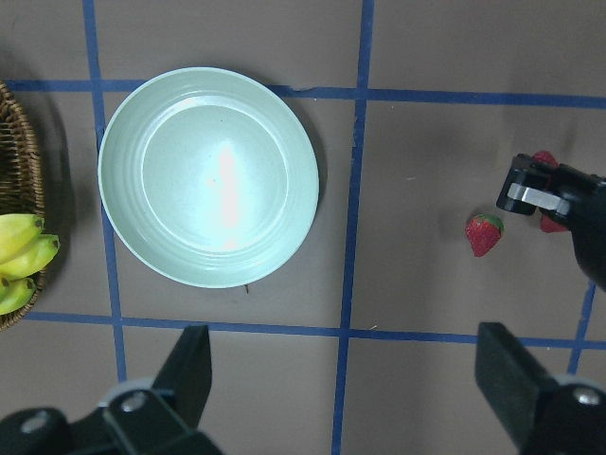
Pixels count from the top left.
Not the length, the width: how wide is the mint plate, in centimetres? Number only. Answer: 19.9
